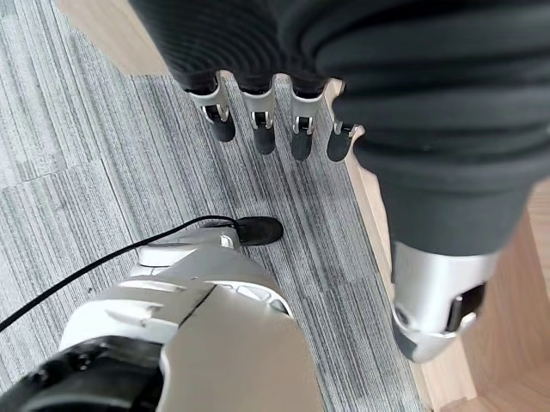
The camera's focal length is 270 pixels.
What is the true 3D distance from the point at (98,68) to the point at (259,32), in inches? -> 28.1 inches.
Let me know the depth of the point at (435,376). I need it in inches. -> 23.1 inches.
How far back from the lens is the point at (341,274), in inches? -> 25.3 inches.
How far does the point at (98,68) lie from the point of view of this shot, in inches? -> 23.1 inches.
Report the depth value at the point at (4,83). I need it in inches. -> 22.4 inches.
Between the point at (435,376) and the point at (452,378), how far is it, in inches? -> 1.6 inches.
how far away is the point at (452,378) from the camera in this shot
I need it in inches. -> 23.2 inches.
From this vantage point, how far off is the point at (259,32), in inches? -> 2.5 inches.
